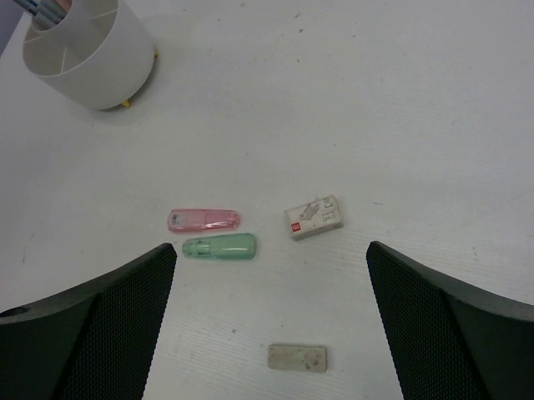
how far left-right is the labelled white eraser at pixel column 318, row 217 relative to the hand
Right by 1.8 in
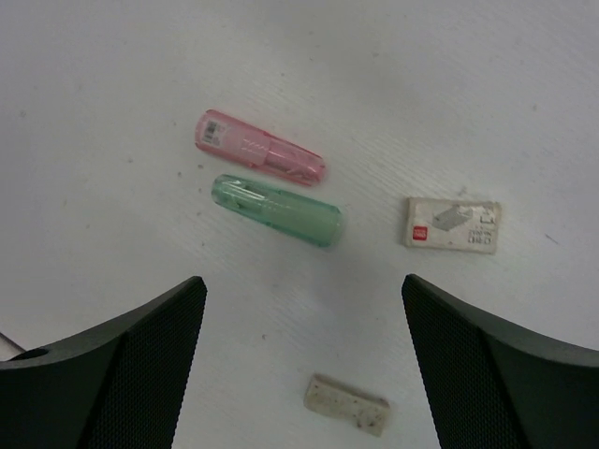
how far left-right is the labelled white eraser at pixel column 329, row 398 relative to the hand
Right by 0.6 in
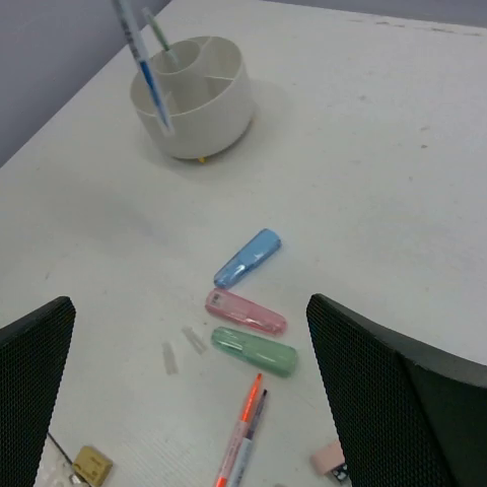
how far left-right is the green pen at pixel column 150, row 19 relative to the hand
Left by 2.0 in
